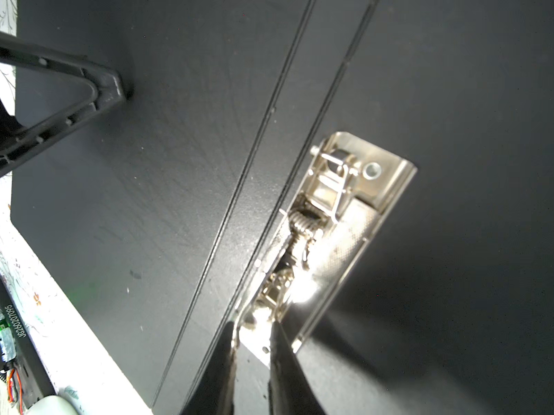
greater camera distance (point (463, 326), point (64, 13)) = point (64, 13)
point (447, 305) observed depth (mm) = 80
measured distance point (280, 65) to point (298, 107) (mm) = 17
point (34, 209) depth (from camera) (mm) = 193
which farther point (90, 335) or point (298, 107) = point (90, 335)
est. distance point (447, 305) to point (463, 326) (mm) = 7
Euclidean point (90, 335)–point (34, 209) (mm) = 121
